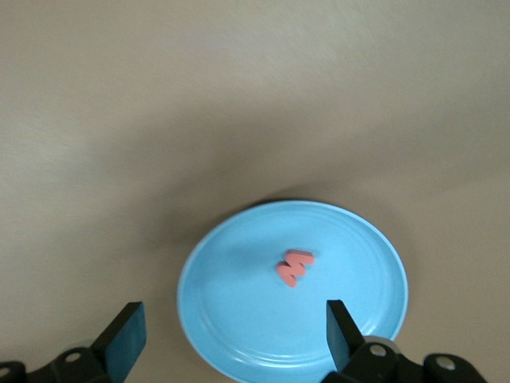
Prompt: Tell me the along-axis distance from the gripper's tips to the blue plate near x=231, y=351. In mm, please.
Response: 123mm

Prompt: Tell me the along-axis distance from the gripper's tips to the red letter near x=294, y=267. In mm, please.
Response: 104mm

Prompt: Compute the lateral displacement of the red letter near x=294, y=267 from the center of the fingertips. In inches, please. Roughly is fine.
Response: Right 2in

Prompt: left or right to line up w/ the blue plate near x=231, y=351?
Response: Left

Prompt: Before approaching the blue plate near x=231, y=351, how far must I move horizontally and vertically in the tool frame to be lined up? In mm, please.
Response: Left 12mm / down 110mm

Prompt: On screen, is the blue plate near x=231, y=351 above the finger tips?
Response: No

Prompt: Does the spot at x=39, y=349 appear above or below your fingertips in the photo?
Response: Below

